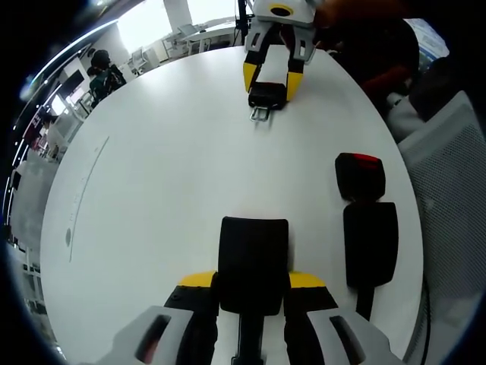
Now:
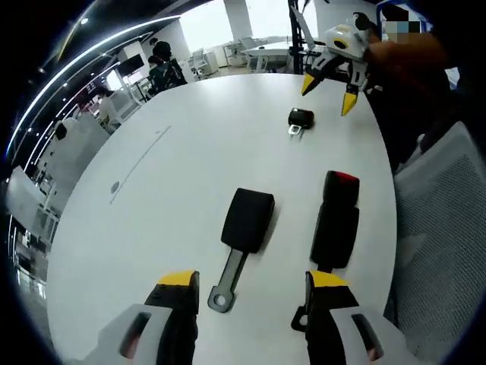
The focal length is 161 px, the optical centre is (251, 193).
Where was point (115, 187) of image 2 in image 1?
[68, 237]
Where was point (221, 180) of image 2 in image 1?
[187, 201]
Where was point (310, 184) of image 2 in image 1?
[319, 177]
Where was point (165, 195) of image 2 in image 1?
[120, 241]
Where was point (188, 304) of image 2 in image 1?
on the gripper
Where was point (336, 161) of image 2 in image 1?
[337, 138]
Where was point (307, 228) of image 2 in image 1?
[334, 243]
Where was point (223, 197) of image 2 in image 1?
[199, 229]
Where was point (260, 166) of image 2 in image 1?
[238, 165]
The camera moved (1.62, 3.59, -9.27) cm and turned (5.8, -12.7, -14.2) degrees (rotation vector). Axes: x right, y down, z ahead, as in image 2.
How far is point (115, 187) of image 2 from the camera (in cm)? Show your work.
Same point in image 1: (68, 237)
Lens distortion: too large to triangulate
Depth by eye ≈ 33.0 cm
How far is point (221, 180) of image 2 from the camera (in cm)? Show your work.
Same point in image 1: (187, 201)
Lens distortion: small
Corrected for the turn = (187, 201) rotated by (-5.8, 12.7, 14.2) degrees = (223, 206)
Shift in y = 206 − 180 = 26 px
Pixels from centre = 206 − 193 = 13 px
Depth = (focal length × move down − pixels from centre × move ahead) / shift = (161 × 3.59 − 13 × (-9.27)) / 26 = (577.99 − (-120.51)) / 26 = 698.5 / 26 = 26.9 cm
